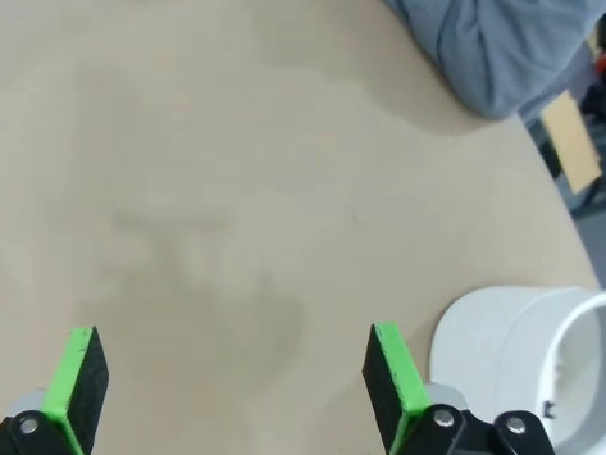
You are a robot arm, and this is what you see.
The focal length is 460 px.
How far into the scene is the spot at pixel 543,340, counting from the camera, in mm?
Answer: 255 mm.
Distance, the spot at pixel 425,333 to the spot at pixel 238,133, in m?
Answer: 0.22 m.
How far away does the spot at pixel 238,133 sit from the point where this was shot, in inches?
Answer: 13 in.
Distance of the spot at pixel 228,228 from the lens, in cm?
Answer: 33 cm.
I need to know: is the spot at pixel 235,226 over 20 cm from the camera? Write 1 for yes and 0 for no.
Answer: 1
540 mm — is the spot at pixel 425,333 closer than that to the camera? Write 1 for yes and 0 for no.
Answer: 1
